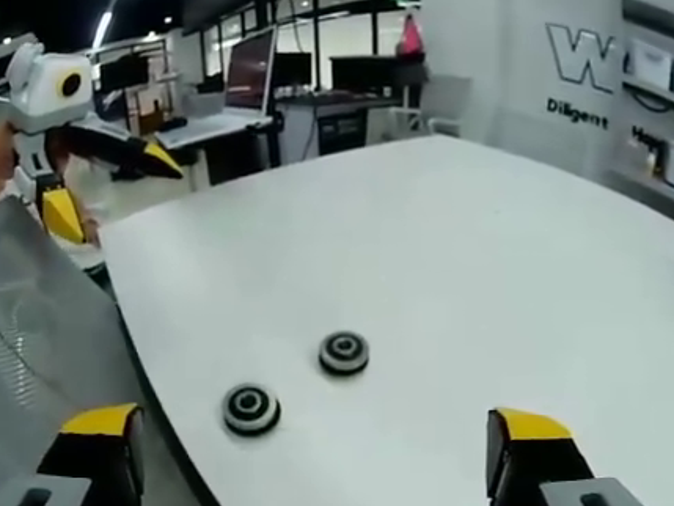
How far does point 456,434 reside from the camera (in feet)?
0.71

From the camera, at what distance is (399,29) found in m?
2.91

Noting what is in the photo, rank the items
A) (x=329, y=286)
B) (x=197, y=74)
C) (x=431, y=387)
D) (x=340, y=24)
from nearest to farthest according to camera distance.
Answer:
(x=431, y=387) → (x=329, y=286) → (x=340, y=24) → (x=197, y=74)

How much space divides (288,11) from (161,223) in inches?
178.07

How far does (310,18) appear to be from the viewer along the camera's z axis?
3502 millimetres

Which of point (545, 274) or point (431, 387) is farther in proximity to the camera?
point (545, 274)

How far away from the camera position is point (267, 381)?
0.26 m

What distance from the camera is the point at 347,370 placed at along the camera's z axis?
262 mm

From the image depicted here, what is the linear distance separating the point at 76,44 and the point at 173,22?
157.3cm

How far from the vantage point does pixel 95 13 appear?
8.225 feet

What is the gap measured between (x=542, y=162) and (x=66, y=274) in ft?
4.58

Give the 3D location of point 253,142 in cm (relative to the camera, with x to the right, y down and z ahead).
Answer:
(-60.0, -80.8, 227.3)

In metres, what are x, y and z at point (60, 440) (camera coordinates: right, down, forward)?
(-0.081, 0.057, 0.061)

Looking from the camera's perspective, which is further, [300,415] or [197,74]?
[197,74]

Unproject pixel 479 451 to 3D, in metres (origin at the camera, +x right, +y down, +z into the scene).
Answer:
(0.110, 0.149, 0.202)

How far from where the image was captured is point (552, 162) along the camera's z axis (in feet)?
3.40

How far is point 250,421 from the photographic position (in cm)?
21.0

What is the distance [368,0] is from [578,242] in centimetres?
373.8

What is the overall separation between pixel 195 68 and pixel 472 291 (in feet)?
18.23

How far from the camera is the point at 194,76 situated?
439.9 cm

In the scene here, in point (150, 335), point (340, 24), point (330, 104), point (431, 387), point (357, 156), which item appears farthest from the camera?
point (340, 24)

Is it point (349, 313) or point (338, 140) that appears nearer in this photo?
point (349, 313)

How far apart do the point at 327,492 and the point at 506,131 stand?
134.2 cm
